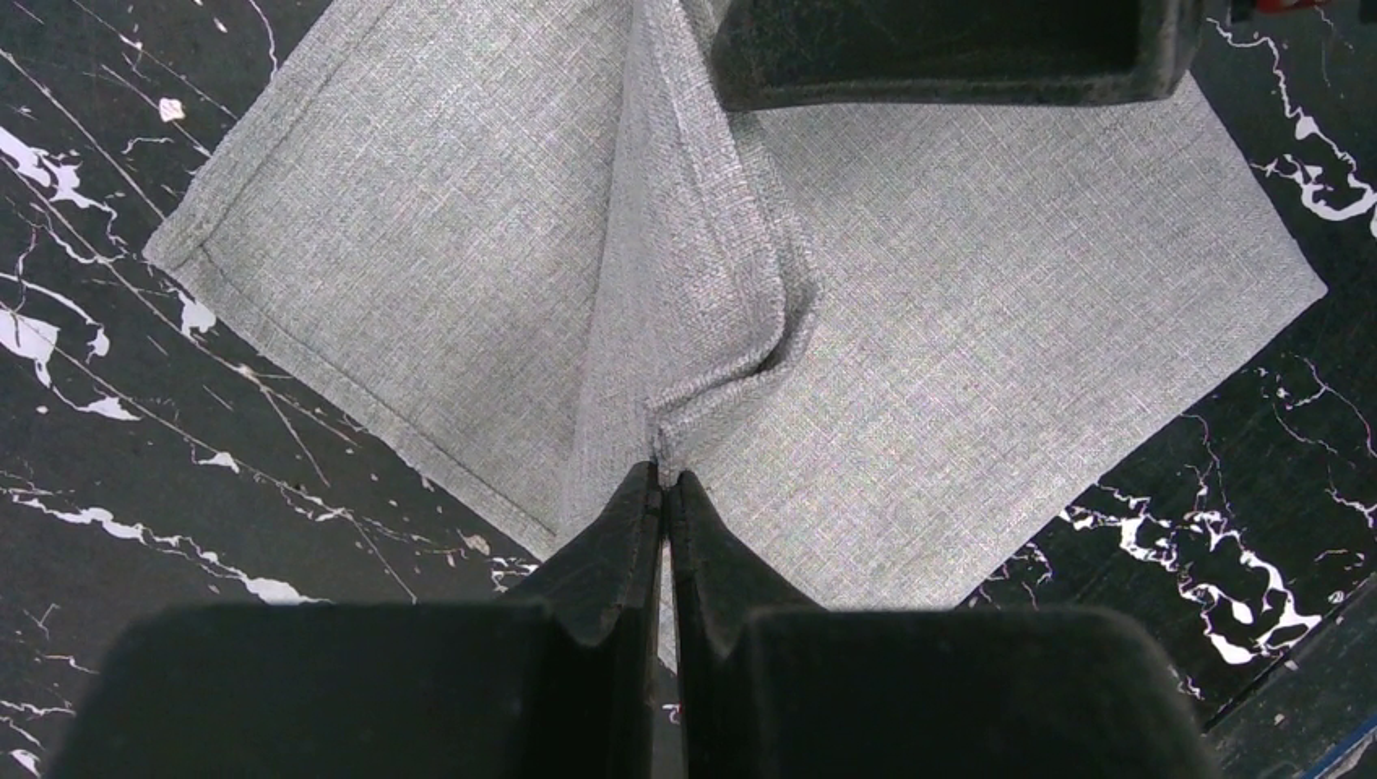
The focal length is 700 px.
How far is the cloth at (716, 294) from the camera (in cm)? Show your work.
True span: about 31.4 cm
Opposite edges: (181, 207), (1225, 378)
Apparent span = sqrt((1225 - 181)^2 + (378 - 207)^2) = 1058 px
Distance = focal length * true span / apparent span = 700 * 31.4 / 1058 = 20.8 cm
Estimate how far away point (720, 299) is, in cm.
14.1
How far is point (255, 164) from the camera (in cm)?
19.0
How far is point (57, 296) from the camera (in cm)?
19.8
